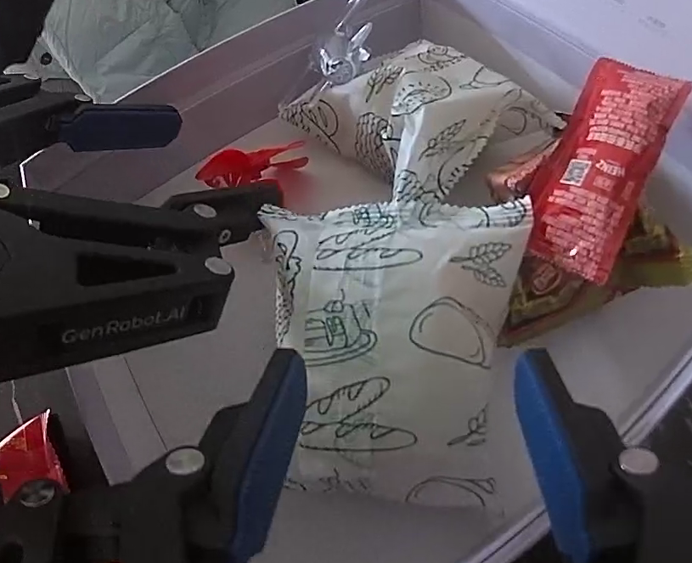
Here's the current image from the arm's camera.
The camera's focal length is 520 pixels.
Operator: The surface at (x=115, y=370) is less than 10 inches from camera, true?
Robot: Yes.
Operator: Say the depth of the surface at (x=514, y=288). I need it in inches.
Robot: 6.2 inches.
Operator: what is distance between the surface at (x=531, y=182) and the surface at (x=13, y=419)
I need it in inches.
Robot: 9.6 inches.
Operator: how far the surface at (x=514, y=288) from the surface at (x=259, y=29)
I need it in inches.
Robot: 6.5 inches.
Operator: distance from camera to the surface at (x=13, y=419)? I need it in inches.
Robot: 8.0 inches.
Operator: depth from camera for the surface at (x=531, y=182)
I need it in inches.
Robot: 6.3 inches.
